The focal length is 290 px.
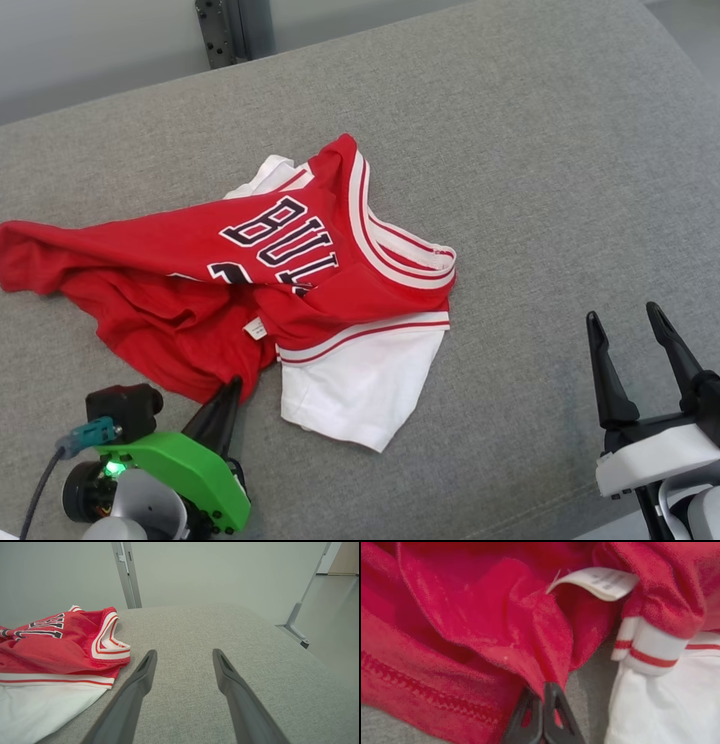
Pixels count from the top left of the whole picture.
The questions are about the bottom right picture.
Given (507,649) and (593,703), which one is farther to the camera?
(593,703)

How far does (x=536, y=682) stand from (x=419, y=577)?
0.178 ft

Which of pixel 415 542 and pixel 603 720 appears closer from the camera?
pixel 415 542

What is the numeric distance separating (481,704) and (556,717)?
0.109 feet

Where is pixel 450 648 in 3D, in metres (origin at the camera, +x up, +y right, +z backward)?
(-0.002, -0.034, -0.110)

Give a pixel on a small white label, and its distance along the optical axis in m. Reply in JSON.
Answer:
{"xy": [595, 582], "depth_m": 0.111}

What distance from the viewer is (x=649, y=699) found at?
128mm

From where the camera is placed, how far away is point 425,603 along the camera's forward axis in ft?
0.322

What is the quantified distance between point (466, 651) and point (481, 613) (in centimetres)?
1.6

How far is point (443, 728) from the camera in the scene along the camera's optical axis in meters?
0.100

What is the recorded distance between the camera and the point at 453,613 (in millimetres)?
107

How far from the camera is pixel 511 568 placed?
5.02 inches

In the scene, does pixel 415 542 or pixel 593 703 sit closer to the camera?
pixel 415 542

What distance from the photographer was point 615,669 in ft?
0.502

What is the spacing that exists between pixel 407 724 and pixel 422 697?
1.1 cm

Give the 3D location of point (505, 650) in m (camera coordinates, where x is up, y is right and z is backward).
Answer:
(-0.003, -0.013, -0.104)

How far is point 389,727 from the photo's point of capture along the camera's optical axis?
9.3 centimetres

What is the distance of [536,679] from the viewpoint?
0.102 metres
